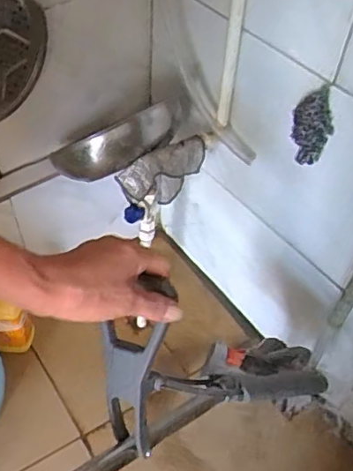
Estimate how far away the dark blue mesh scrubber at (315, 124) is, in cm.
73.3
